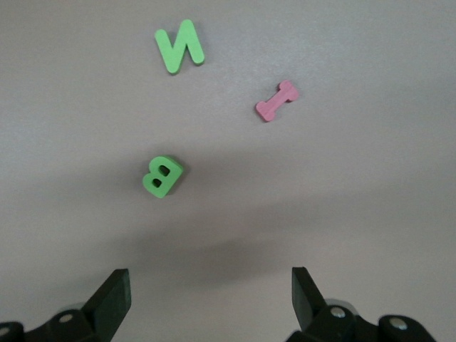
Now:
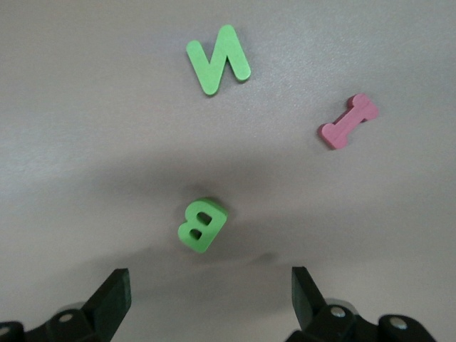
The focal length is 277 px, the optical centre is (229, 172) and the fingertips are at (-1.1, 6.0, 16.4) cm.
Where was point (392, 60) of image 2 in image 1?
[312, 56]
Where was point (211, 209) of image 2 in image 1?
[169, 164]
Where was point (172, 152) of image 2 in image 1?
[141, 117]
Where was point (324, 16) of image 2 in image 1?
[262, 19]
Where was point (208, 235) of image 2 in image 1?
[166, 184]
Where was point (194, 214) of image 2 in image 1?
[156, 167]
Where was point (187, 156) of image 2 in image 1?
[153, 121]
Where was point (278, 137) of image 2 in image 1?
[225, 110]
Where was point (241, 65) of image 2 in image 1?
[197, 52]
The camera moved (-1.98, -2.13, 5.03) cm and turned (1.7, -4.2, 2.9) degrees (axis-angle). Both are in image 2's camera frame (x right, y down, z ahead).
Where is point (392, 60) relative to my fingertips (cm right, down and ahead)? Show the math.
In image 1: (312, 56)
Lens distortion: small
Corrected for the turn = (312, 56) rotated by (-1.7, 4.2, -2.9) degrees = (328, 58)
Parallax in x = 328 - 392 = -64 px
Pixels from centre = 328 - 229 = 99 px
Depth = (focal length * move right - pixels from centre * move ahead) / parallax = (277 * (-1.98) - 99 * 5.03) / (-64) = (-548.46 - 497.97) / (-64) = -1046.43 / (-64) = 16.4 cm
Right of the camera ≈ 9.8 cm
Down from the camera ≈ -6.7 cm
Offset = (right, down, depth) - fingertips = (9.8, -6.7, 16.4) - (-1.1, 6.0, 16.4) = (10.9, -12.7, 0.0) cm
Is that point where the fingertips would close? no
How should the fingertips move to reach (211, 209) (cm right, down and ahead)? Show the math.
In image 1: (169, 164)
Lens distortion: small
Corrected for the turn = (169, 164) rotated by (-1.7, 4.2, -2.9) degrees = (190, 175)
Parallax in y = 175 - 209 = -34 px
Pixels from centre = 175 - 172 = 3 px
Depth = (focal length * move down - pixels from centre * move ahead) / parallax = (277 * (-2.13) - 3 * 5.03) / (-34) = (-590.01 - 15.09) / (-34) = -605.1 / (-34) = 17.8 cm
Right of the camera = (x - centre x) * depth / focal length = (211 - 229) * 17.8 / 277 = -1.2 cm
Down from the camera = (y - centre y) * depth / focal length = (209 - 172) * 17.8 / 277 = 2.4 cm
Offset = (right, down, depth) - fingertips = (-1.2, 2.4, 17.8) - (-1.1, 6.0, 16.4) = (-0.1, -3.6, 1.4) cm
Is that point where the fingertips would close? no
